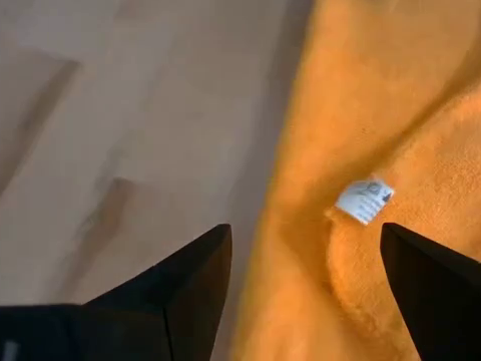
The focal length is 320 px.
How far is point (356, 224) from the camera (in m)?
0.148
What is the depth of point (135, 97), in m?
0.171
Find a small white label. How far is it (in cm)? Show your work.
Position in the image: (364, 202)
Opposite edges: (348, 187), (382, 209)
Size in pixels = √((382 − 348)² + (209 − 187)²) = 40 px
True size ≈ 1.8 cm
Distance = focal length × true size / size in pixels = 320 × 1.8 / 40 = 14.4 cm
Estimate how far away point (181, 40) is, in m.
0.185
